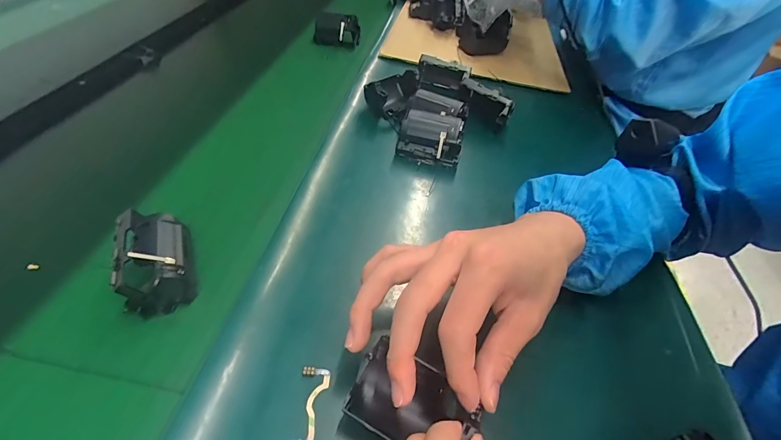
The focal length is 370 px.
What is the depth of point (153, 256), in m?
0.253
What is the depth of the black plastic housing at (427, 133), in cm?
41.8
